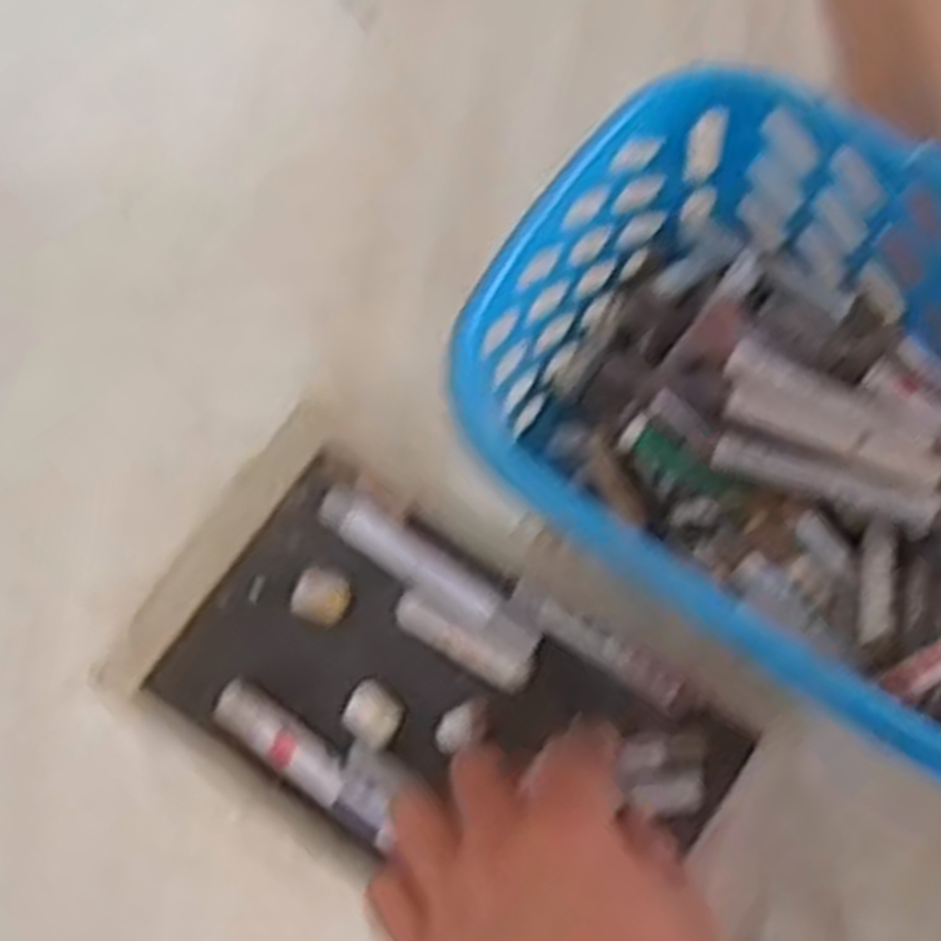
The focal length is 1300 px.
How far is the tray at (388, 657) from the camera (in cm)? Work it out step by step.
Endpoints: (217, 503), (691, 849)
Actual span ≈ 21.9 cm
Apparent span = √((691 − 217)² + (849 − 503)²) = 587 px
Distance = focal length × actual span ÷ apparent span = 1300 × 21.9 ÷ 587 = 48.5 cm
